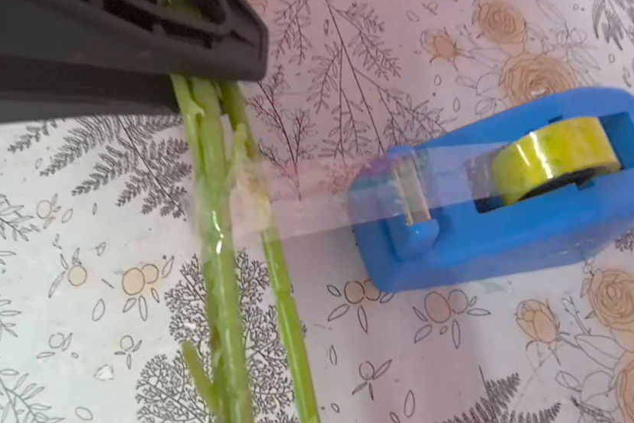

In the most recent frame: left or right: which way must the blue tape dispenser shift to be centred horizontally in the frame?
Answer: Left.
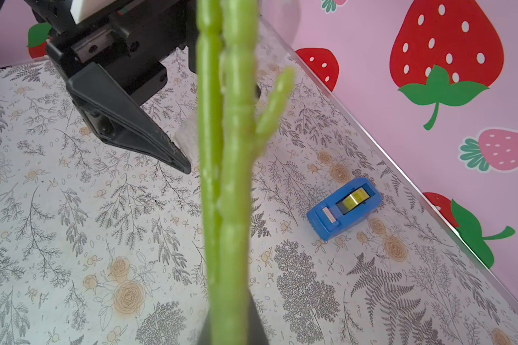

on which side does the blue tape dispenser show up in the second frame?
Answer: Right.
